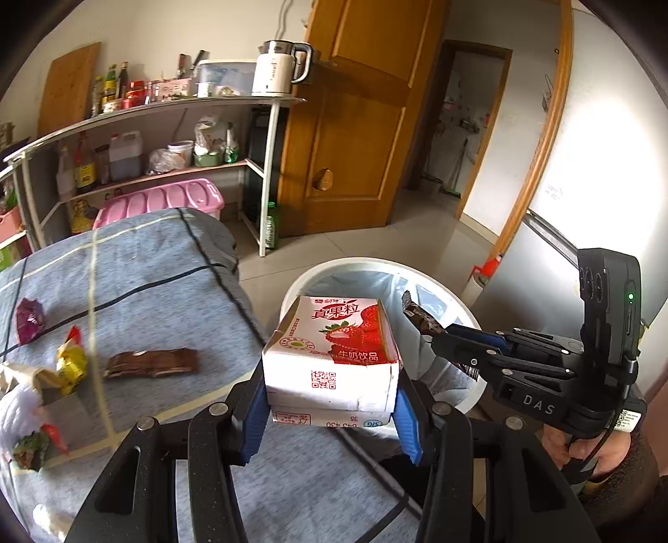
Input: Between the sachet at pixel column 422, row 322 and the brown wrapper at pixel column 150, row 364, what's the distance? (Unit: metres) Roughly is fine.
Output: 0.22 m
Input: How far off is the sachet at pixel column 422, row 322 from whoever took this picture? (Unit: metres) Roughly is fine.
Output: 0.19 m
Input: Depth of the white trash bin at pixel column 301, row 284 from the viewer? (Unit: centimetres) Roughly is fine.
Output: 29 cm
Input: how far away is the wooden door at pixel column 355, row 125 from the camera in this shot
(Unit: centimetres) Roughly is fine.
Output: 109 cm
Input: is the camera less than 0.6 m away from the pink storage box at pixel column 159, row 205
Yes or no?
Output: no
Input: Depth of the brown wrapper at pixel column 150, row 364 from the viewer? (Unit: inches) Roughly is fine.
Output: 7 in
